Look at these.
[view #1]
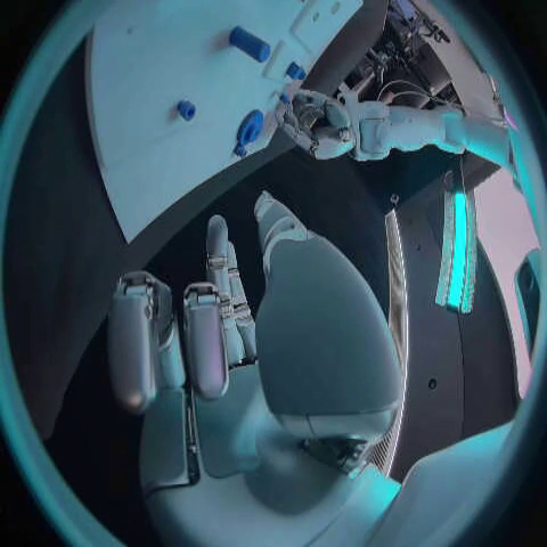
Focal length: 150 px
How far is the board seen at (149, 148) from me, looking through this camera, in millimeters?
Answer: 104 mm
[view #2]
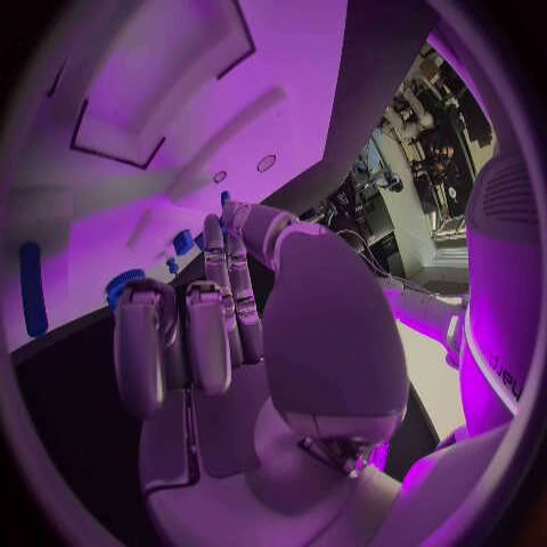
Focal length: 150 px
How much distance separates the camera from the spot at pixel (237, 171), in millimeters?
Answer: 129 mm
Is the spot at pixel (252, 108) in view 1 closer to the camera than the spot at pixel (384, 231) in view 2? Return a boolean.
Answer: True
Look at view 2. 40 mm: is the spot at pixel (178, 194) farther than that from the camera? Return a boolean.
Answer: True
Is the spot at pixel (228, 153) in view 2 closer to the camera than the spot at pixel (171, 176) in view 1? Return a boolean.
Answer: True
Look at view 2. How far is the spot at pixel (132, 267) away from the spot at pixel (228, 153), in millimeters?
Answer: 166 mm
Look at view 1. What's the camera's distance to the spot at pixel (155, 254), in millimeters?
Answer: 254 mm
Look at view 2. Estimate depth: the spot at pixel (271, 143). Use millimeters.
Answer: 119 mm
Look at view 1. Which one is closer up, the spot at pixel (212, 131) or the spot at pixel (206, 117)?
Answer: The spot at pixel (206, 117)
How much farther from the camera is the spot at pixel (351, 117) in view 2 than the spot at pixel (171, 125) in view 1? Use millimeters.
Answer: 27 mm
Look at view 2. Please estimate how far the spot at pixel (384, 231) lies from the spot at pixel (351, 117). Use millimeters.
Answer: 1519 mm
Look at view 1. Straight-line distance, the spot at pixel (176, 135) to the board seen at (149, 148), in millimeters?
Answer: 33 mm
